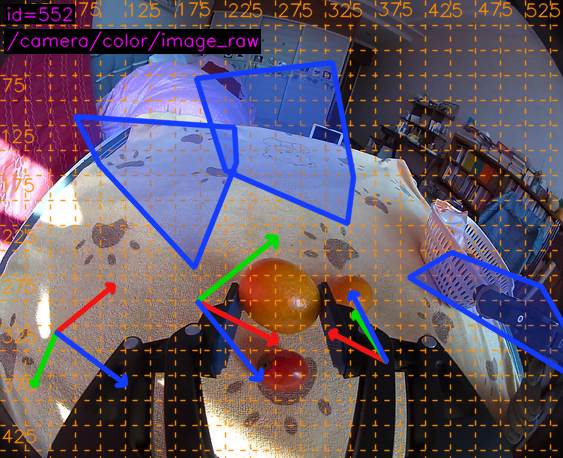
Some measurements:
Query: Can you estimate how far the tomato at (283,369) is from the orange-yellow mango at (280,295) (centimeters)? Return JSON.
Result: {"value_cm": 5.0}
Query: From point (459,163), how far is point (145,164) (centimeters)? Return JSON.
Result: {"value_cm": 259.1}
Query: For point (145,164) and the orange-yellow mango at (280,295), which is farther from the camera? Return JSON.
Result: {"value": "point (145,164)"}
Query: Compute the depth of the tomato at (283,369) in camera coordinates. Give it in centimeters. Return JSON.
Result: {"value_cm": 10.6}
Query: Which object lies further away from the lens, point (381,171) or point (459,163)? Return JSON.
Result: {"value": "point (459,163)"}
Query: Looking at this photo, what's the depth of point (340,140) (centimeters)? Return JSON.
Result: {"value_cm": 137.4}
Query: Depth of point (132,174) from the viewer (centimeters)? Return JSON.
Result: {"value_cm": 23.1}
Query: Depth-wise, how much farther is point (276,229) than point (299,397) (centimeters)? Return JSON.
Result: {"value_cm": 11.2}
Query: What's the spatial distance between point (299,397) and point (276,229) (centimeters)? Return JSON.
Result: {"value_cm": 15.9}
